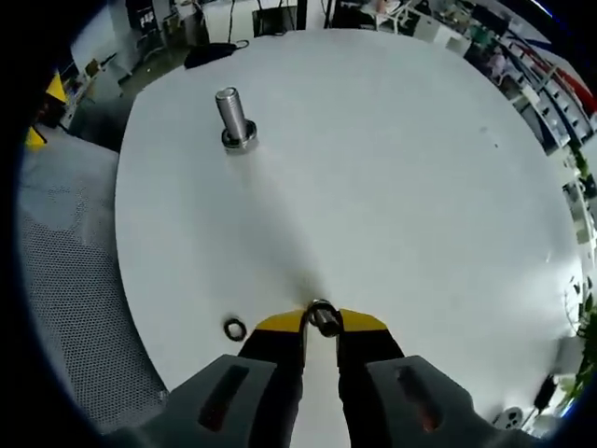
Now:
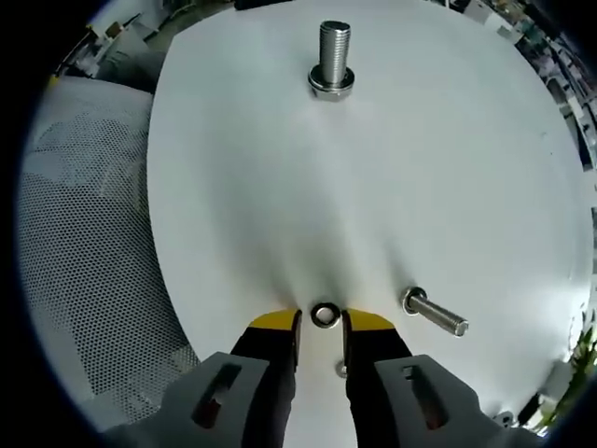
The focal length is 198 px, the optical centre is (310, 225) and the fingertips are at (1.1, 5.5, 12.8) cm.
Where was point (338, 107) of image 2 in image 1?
[247, 158]
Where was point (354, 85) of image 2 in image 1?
[258, 134]
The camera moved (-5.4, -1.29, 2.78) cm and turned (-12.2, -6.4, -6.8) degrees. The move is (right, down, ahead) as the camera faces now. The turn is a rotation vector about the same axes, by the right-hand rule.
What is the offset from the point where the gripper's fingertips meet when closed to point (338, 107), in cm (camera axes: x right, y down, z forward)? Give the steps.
Same point in image 1: (247, 158)
Lens distortion: too large to triangulate
Depth by eye ≈ 13.6 cm
Right of the camera ≈ 2.1 cm
Down from the camera ≈ -9.3 cm
Offset = (right, down, depth) − fingertips = (2.1, -9.3, 13.6) − (1.1, 5.5, 12.8) = (1.0, -14.8, 0.8) cm
Between the fingers? no
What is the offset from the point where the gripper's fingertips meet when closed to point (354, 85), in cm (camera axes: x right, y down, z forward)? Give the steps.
Same point in image 1: (258, 134)
Lens distortion: too large to triangulate
Depth by eye ≈ 13.8 cm
Right of the camera ≈ 3.8 cm
Down from the camera ≈ -12.2 cm
Offset = (right, down, depth) − fingertips = (3.8, -12.2, 13.8) − (1.1, 5.5, 12.8) = (2.7, -17.7, 1.0) cm
Between the fingers? no
